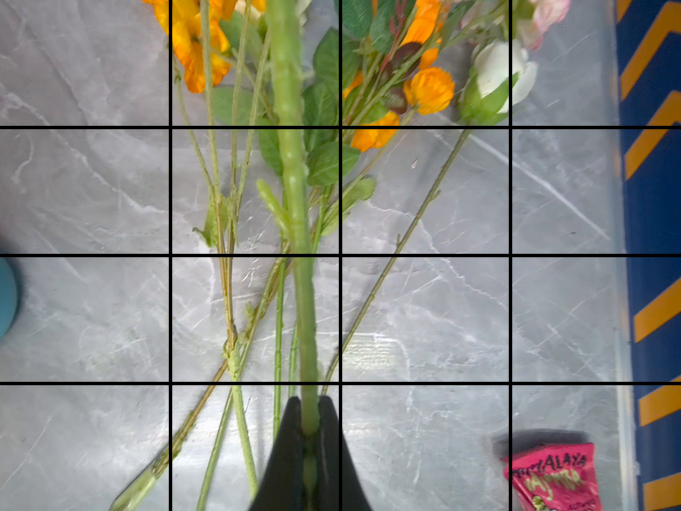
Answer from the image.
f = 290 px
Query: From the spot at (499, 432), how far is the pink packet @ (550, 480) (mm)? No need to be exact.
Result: 51 mm.
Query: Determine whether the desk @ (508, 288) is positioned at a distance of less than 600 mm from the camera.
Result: Yep.
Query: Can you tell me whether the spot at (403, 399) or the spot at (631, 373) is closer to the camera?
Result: The spot at (403, 399).
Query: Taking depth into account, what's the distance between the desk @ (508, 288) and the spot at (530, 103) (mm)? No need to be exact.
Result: 163 mm.
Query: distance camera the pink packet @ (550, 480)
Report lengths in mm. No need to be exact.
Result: 275 mm.
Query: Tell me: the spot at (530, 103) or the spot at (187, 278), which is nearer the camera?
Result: The spot at (187, 278).
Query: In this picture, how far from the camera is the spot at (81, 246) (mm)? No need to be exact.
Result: 230 mm.
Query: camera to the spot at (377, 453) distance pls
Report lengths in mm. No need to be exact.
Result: 266 mm.
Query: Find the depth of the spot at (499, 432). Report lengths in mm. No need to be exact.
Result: 281 mm.
